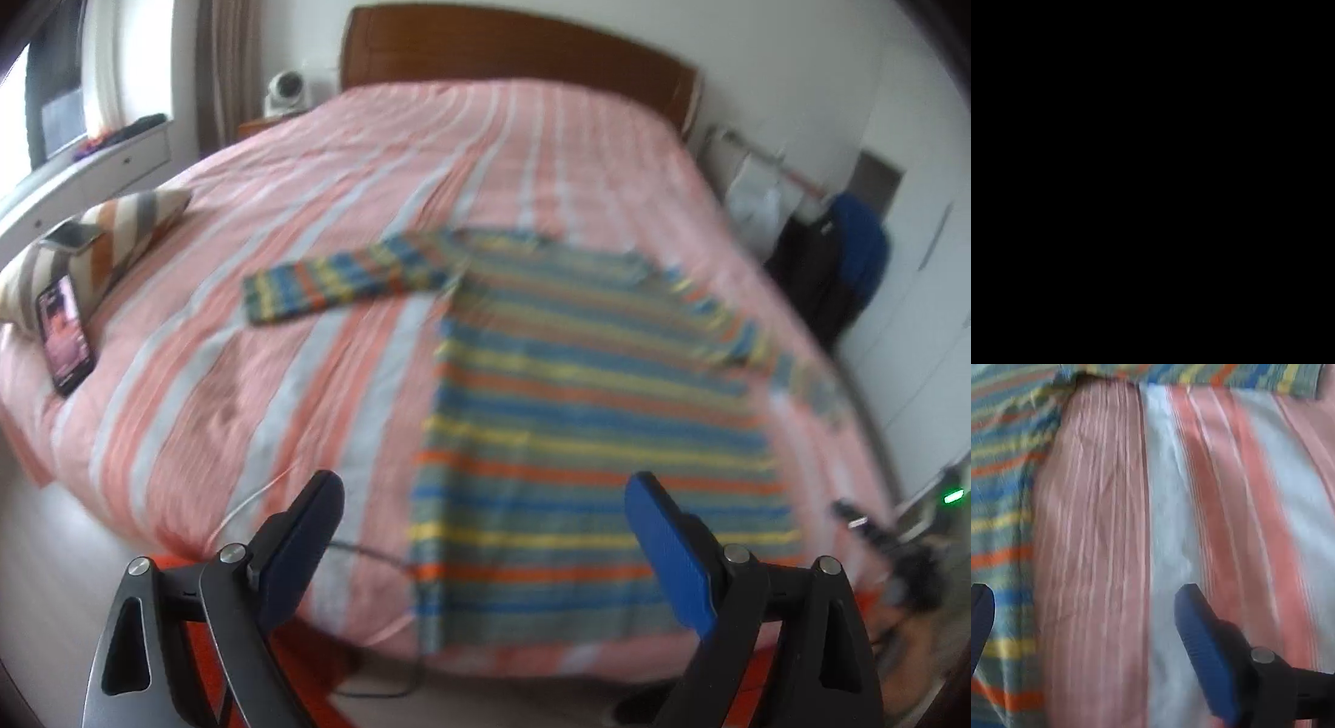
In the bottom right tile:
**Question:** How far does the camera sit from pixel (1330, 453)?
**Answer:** It's 190 mm away.

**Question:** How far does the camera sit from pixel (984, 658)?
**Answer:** It's 159 mm away.

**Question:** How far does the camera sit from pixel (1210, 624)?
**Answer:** It's 96 mm away.

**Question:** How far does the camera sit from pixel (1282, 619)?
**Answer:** It's 149 mm away.

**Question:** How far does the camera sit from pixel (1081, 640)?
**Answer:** It's 162 mm away.

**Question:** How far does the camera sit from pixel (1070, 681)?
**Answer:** It's 153 mm away.

